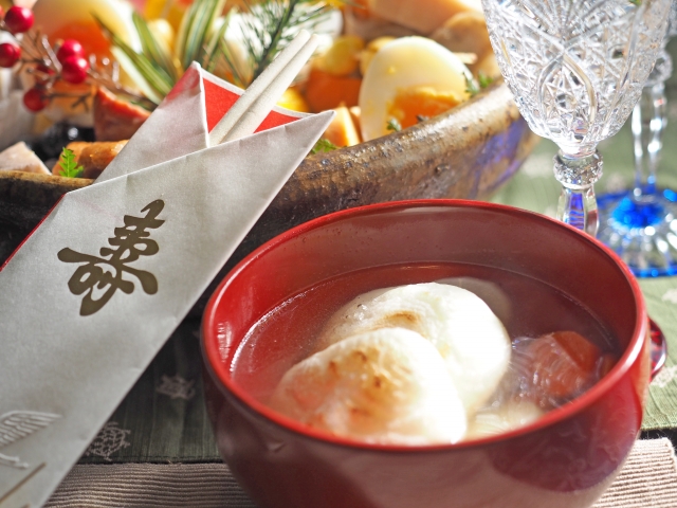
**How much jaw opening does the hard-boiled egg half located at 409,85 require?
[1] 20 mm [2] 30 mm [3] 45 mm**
3

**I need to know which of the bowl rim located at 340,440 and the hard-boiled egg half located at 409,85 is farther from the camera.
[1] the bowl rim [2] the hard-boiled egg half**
2

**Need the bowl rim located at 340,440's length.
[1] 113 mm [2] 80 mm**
1

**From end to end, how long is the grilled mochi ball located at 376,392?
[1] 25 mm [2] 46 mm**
2

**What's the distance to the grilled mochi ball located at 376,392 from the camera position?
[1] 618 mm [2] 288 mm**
2

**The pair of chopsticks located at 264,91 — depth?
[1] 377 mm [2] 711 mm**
1

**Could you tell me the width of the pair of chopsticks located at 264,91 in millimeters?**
10 mm

